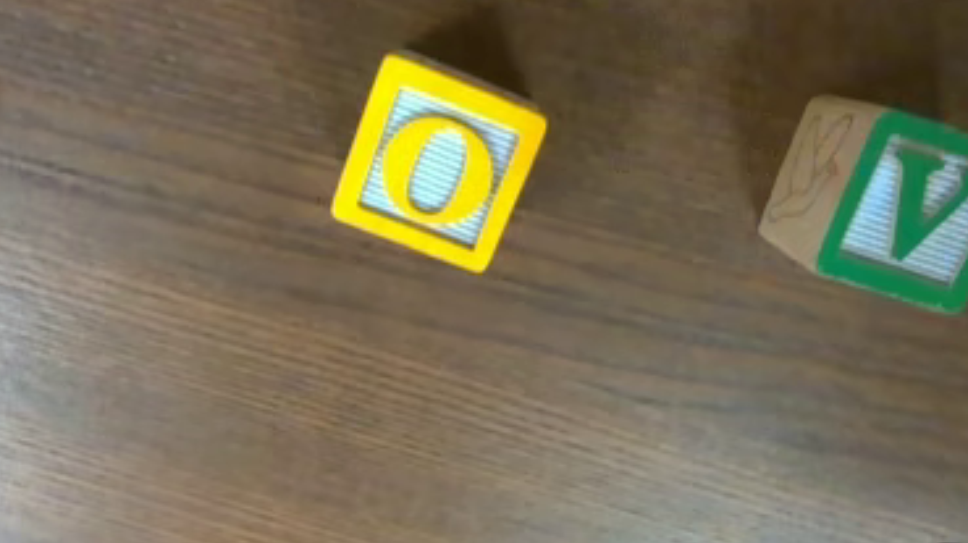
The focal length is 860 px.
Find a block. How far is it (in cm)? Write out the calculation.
Location: (898, 190)
Edges: (868, 287), (922, 120)
Apparent span = √((922 - 868)² + (287 - 120)²) = 176 px
Actual span ≈ 3.0 cm
Distance = focal length × actual span / apparent span = 860 × 3.0 / 176 = 14.7 cm
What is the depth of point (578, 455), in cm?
20.0
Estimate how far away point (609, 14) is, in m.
0.17
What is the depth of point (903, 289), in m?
0.15
